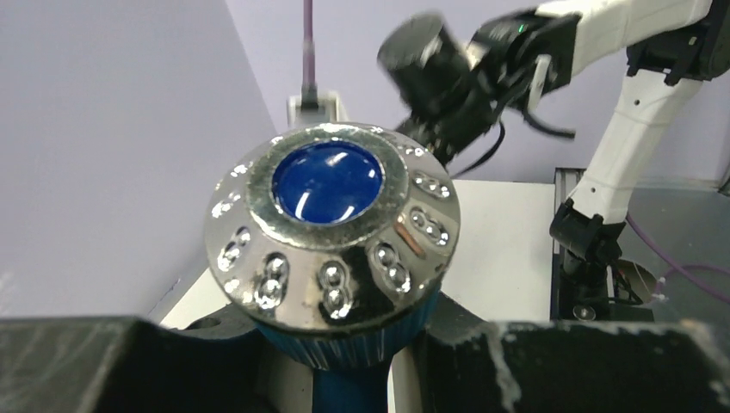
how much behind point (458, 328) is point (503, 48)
Point (503, 48) sits deeper in the scene than point (458, 328), by 21.9cm.
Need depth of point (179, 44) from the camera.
Measured from the camera, point (179, 44) is 76.3cm away.
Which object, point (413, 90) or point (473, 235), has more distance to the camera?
As for point (413, 90) and point (473, 235), the farther away is point (473, 235).
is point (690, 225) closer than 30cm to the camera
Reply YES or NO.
NO
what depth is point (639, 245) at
The camera sees point (639, 245) at a depth of 63.9cm.
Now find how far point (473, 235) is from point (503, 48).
From point (503, 48) to point (473, 235) it is 49.9cm.
